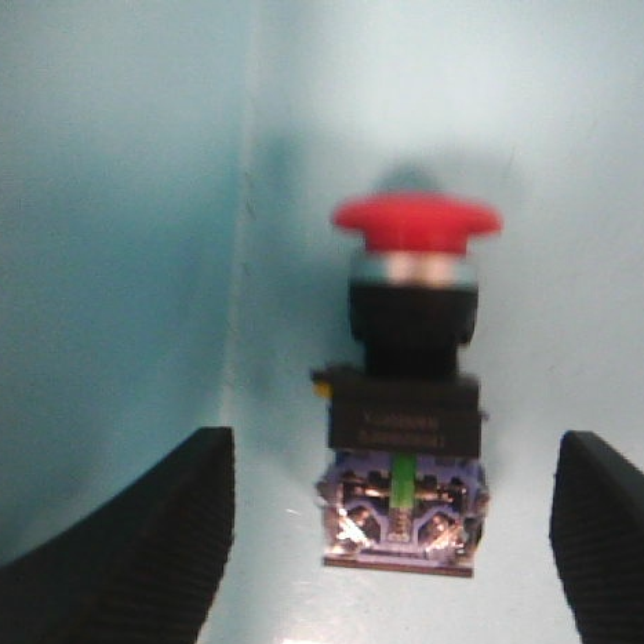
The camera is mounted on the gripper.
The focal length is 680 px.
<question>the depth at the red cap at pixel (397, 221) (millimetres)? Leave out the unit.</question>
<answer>143</answer>
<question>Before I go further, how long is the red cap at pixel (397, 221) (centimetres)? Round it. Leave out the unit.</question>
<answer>4</answer>
